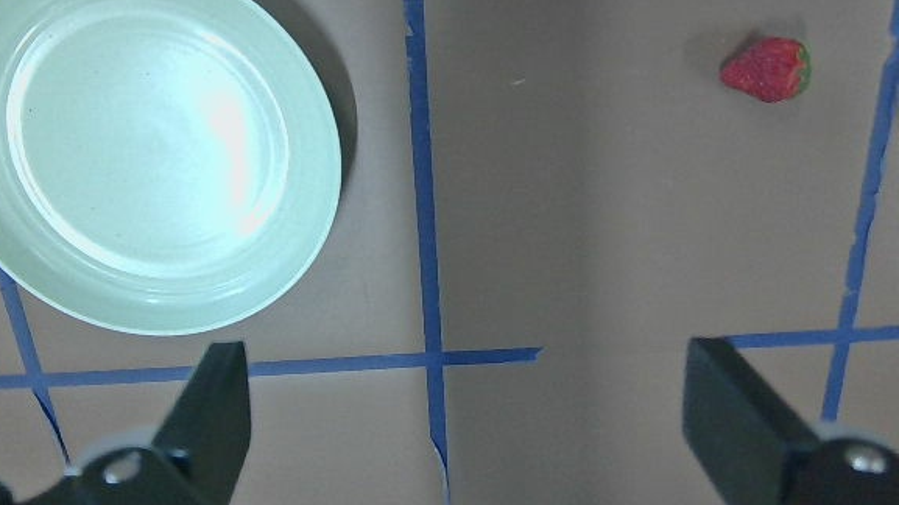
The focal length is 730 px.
The Euclidean distance from the gripper fingertips to the plate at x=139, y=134 is 26.7 cm.
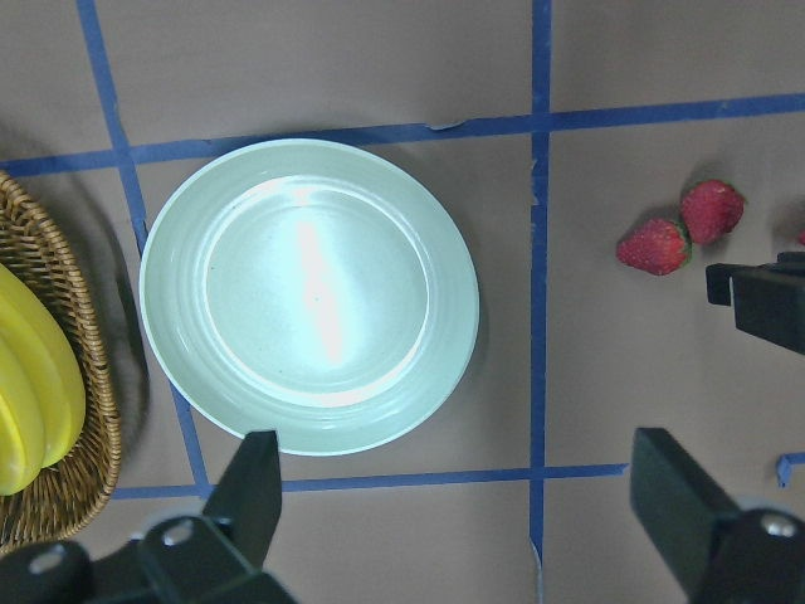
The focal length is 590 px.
The Euclidean distance from the gripper fingertips to the plate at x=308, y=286 is 21.5 cm.
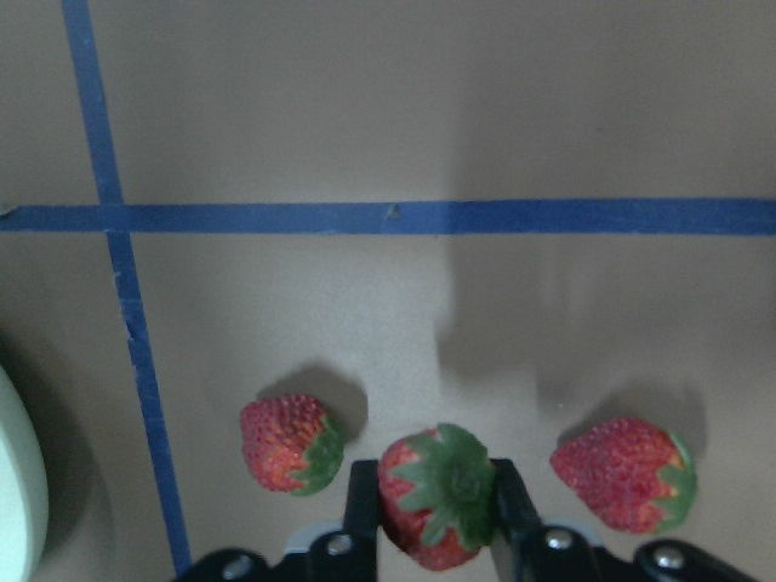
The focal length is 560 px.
The Euclidean distance from the gripper fingertips to the plate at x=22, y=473 is 15.7 cm.
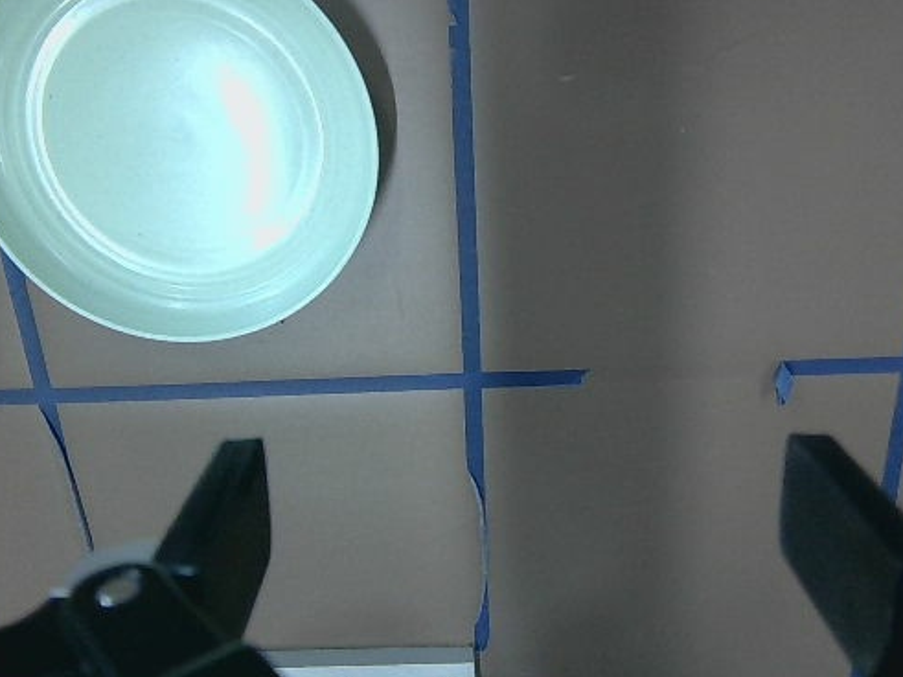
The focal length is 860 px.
The Euclidean distance from the gripper fingertips to the plate at x=162, y=113 is 31.3 cm.
